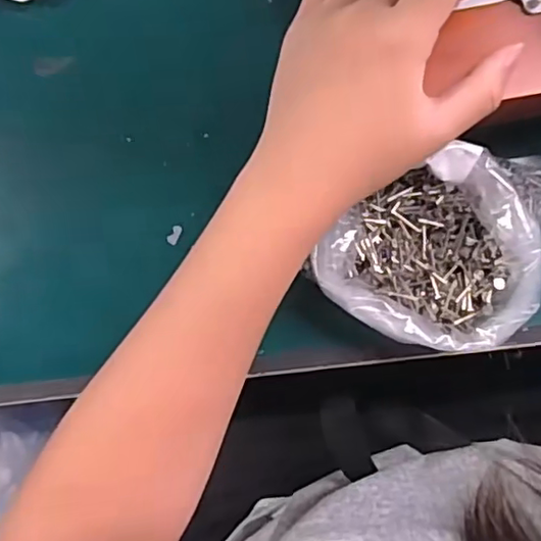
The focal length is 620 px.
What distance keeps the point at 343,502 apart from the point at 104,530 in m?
0.120

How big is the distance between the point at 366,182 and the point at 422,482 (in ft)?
0.567

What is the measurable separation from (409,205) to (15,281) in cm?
23.0

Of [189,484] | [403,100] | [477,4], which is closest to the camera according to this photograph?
[403,100]

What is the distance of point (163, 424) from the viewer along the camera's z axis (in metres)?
0.284

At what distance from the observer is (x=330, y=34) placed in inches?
9.62

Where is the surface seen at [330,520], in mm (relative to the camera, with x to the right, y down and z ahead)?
(30, 123, 308)

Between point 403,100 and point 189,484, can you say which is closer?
point 403,100

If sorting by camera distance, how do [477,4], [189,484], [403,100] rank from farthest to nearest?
1. [189,484]
2. [477,4]
3. [403,100]

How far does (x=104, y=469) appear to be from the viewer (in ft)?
0.896

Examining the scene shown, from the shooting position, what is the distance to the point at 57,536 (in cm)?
26.5

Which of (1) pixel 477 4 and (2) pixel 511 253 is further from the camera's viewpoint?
(2) pixel 511 253

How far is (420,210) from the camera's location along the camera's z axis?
0.315 meters

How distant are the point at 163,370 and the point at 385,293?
4.50 inches

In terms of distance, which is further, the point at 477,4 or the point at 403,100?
the point at 477,4

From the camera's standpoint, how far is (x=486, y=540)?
0.276 meters

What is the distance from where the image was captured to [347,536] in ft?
0.952

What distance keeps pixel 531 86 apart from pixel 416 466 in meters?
0.211

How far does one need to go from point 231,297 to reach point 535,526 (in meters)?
0.167

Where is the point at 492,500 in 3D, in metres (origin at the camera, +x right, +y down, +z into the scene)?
(0.105, 0.108, 0.292)

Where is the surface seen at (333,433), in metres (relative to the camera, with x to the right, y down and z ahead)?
(0.042, 0.106, 0.407)

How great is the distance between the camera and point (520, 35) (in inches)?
10.56

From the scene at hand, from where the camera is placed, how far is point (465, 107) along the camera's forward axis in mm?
253
